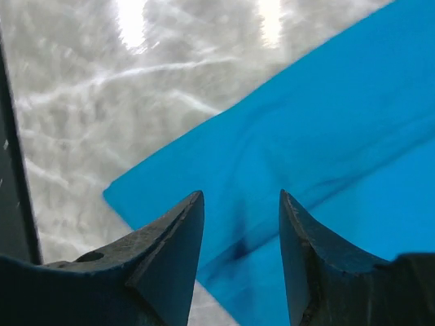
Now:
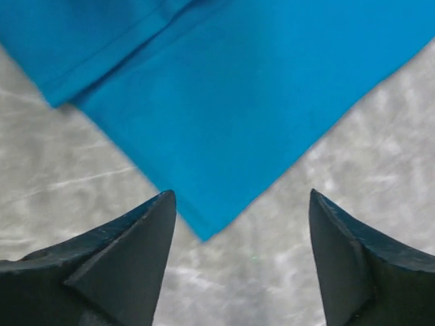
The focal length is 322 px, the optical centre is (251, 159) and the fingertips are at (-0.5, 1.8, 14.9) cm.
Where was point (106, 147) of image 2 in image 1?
[213, 308]
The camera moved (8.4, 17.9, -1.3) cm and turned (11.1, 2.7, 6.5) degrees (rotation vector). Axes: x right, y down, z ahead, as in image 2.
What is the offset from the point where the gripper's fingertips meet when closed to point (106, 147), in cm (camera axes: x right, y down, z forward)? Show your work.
In image 1: (213, 308)
Lens distortion: small
With the camera's turn undone = (213, 308) rotated by (-11.1, -2.7, -6.5) degrees = (215, 398)
Parallax in y = 398 - 147 = 251 px
Pixels from centre = 398 - 159 = 239 px
Depth = (focal length × move down - pixels from centre × move ahead) / parallax = (322 × 17.9 - 239 × (-1.3)) / 251 = (5763.8 - (-310.7)) / 251 = 6074.5 / 251 = 24.2 cm
Right of the camera = (x - centre x) × depth / focal length = (106 - 251) × 24.2 / 322 = -10.9 cm
Down from the camera = (y - centre y) × depth / focal length = (147 - 159) × 24.2 / 322 = -0.9 cm
Offset = (right, down, depth) - fingertips = (-10.9, -0.9, 24.2) - (-0.5, 1.8, 14.9) = (-10.4, -2.7, 9.3) cm
Between the fingers? no
